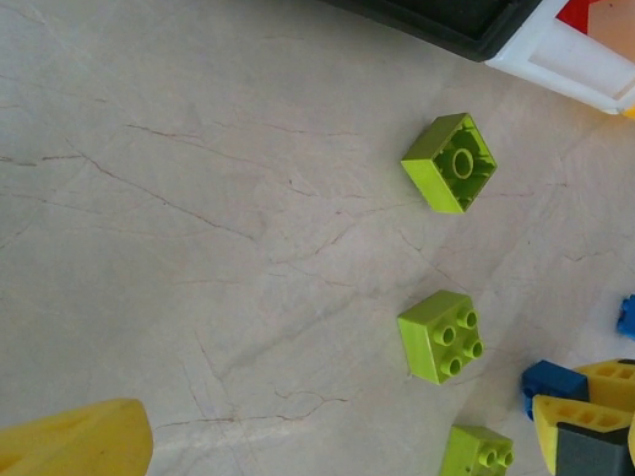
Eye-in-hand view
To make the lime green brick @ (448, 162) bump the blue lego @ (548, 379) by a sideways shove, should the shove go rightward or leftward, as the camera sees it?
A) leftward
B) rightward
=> B
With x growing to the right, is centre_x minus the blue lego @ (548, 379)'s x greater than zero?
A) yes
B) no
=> B
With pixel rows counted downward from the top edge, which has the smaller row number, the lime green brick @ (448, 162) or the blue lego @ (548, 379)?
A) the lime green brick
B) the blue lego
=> A
